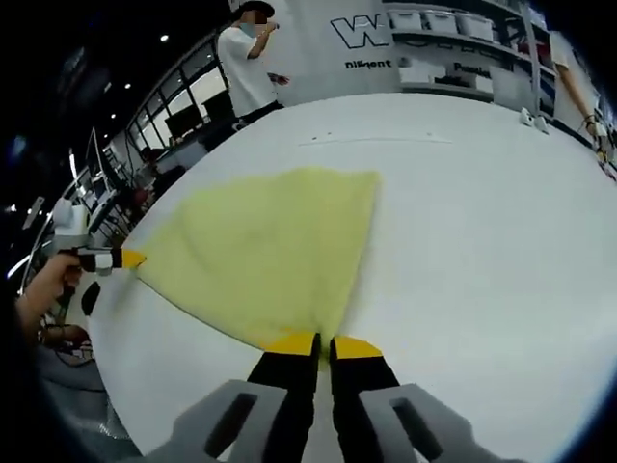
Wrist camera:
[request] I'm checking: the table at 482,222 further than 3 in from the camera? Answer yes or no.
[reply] yes
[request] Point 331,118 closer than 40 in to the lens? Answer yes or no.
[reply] yes
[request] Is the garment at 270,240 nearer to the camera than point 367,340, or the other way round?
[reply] point 367,340
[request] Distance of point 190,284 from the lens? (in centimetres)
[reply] approximately 17.7 cm
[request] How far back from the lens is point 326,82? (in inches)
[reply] approximately 73.7 in
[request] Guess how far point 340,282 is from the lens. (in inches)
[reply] approximately 5.6 in
